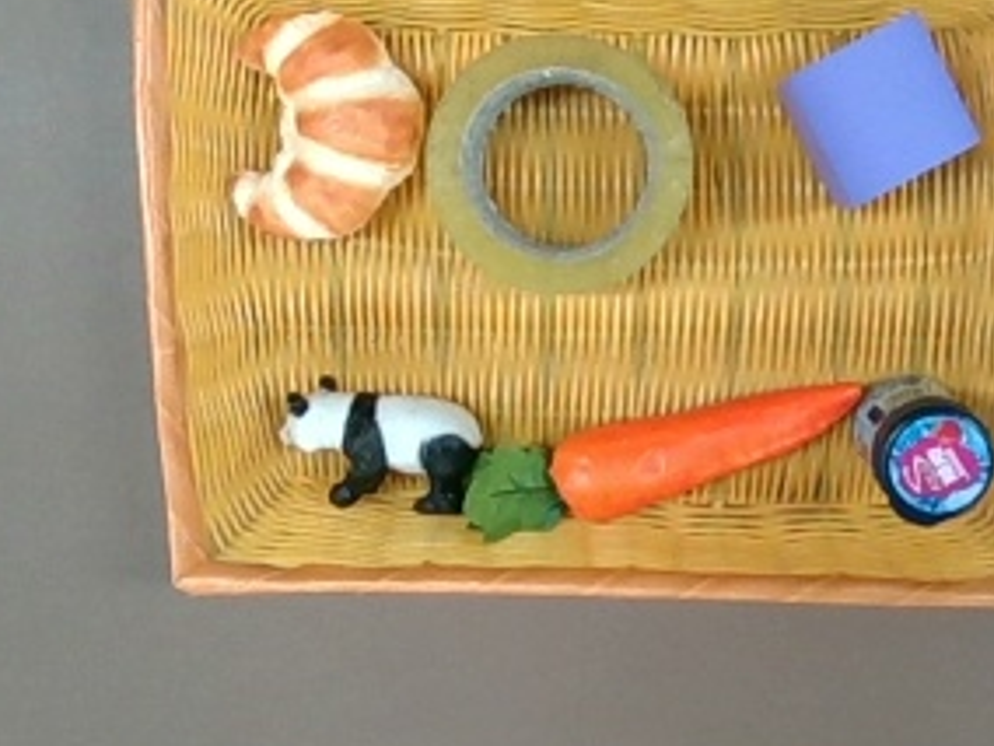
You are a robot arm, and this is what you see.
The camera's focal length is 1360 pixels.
Operator: From the middle of the image, which direction, right or left, should a sideways sweep go so that it meets the basket at pixel (x=960, y=281) on its way to the border?
Robot: Right.
Operator: Suppose I mirror this picture across its vertical axis. Would the basket at pixel (x=960, y=281) then appear on the right or left?
Robot: Left.
